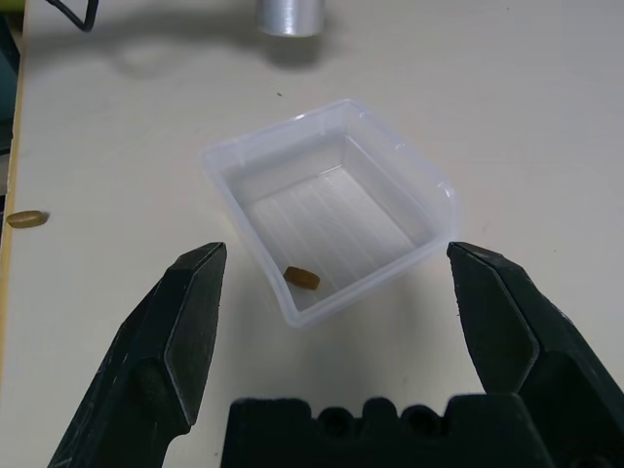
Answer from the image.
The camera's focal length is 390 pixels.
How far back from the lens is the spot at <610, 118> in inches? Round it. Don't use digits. eleven inches
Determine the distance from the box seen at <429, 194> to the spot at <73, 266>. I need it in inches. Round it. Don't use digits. eight inches
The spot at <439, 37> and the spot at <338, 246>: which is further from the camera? the spot at <439, 37>
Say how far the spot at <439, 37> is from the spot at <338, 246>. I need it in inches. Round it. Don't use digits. eleven inches
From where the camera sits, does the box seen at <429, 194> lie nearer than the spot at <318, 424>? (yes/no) no
